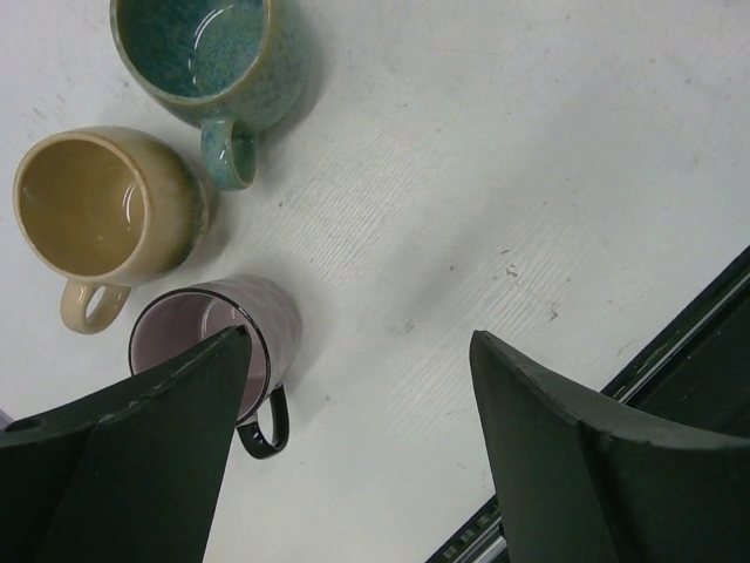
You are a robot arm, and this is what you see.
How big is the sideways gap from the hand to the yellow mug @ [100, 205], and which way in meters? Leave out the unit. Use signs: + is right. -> -0.182
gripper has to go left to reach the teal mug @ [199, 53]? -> yes
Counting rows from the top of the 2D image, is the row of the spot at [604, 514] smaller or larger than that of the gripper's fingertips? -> larger
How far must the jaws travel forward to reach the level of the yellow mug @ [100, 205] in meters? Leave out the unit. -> 0.155
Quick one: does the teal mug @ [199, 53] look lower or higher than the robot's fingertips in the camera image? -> higher
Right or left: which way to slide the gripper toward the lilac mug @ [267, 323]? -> left
